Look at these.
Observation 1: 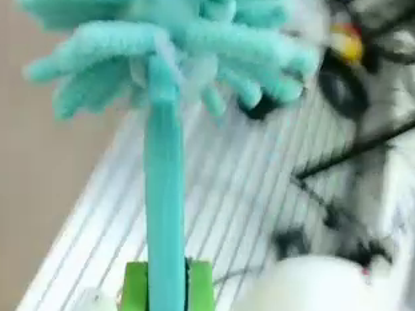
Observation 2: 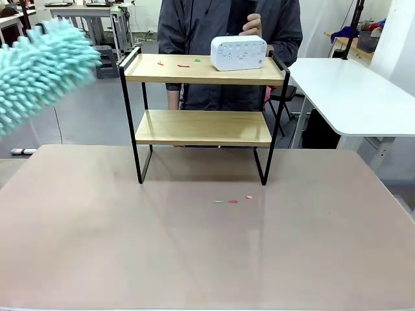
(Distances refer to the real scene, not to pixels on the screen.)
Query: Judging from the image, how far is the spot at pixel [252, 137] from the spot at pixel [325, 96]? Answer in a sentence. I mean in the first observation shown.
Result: The distance is about 0.290 meters.
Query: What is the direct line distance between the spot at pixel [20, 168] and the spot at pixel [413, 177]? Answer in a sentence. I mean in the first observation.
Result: I'd say 0.846 meters.
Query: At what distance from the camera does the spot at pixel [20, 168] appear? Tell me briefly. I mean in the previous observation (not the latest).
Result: Depth: 0.461 meters.
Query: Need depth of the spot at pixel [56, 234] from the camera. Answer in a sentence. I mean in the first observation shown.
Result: That's 0.463 meters.
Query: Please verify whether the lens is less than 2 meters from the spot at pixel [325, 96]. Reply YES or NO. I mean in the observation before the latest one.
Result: YES
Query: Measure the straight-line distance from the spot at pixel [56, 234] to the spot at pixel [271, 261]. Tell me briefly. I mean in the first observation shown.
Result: Roughly 0.453 meters.
